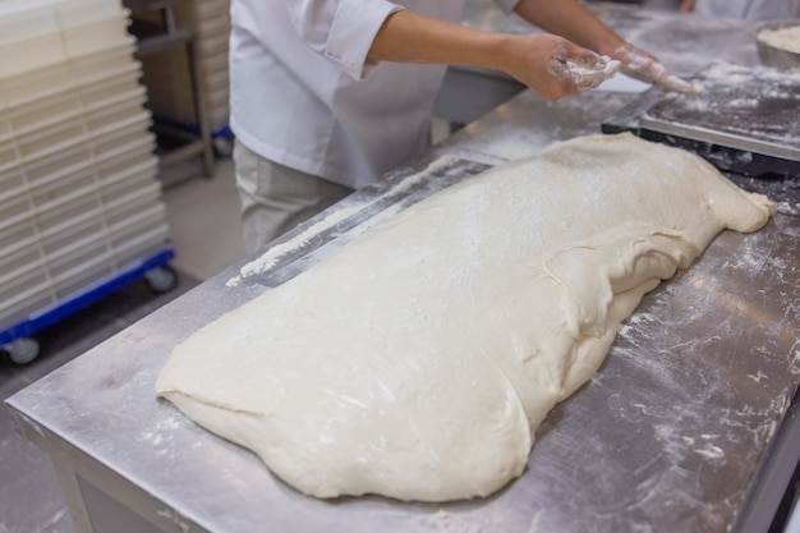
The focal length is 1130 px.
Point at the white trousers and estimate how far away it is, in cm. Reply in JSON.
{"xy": [276, 197], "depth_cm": 197.5}
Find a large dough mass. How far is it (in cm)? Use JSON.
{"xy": [454, 324], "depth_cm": 139.0}
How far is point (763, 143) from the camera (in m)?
1.796
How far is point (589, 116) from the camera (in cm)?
214.6
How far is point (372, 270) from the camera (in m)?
1.478
